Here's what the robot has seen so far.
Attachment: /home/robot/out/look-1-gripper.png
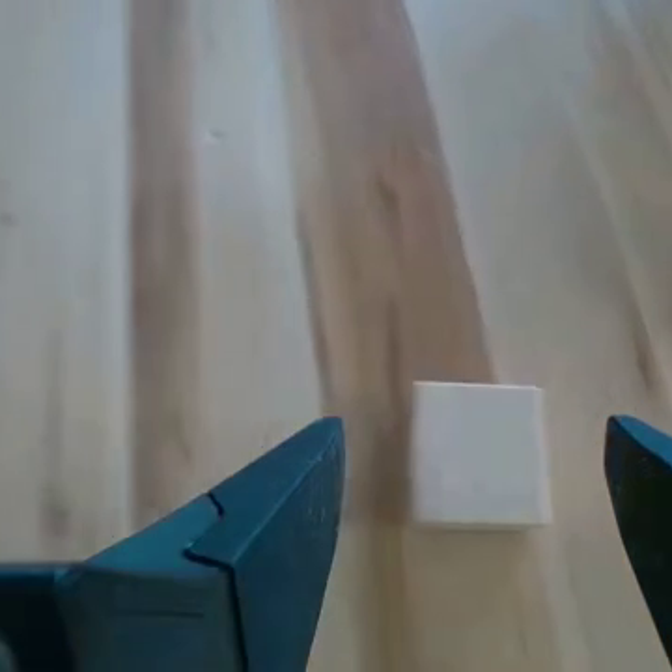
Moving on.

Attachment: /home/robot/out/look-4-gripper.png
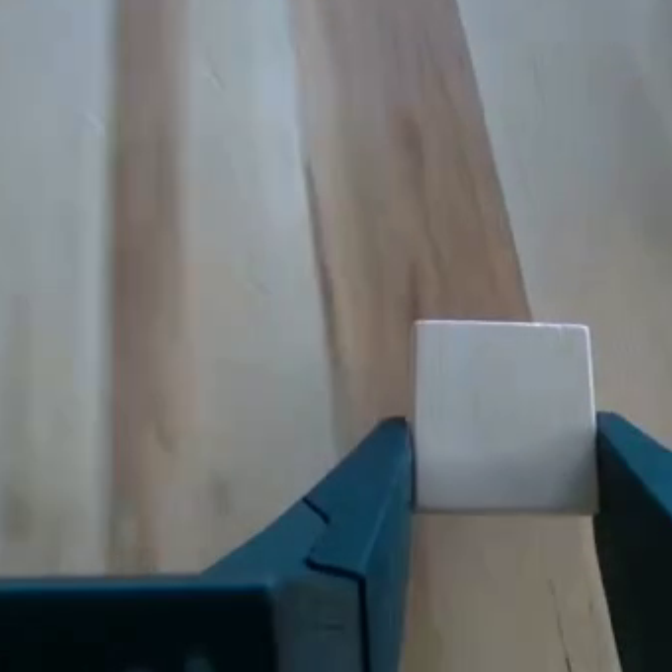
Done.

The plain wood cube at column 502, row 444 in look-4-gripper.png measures 2.8 cm across.
